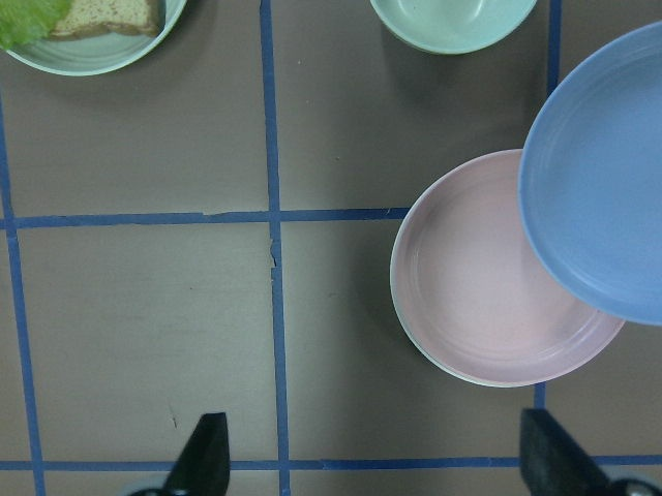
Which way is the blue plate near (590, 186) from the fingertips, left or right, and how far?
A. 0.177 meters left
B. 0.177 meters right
B

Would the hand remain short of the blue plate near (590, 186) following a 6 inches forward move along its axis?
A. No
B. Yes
B

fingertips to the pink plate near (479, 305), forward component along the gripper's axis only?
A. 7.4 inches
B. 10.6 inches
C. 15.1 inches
B

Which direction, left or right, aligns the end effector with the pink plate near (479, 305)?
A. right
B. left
A

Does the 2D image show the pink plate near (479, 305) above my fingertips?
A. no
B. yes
B

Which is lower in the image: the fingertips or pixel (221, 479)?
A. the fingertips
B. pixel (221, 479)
B

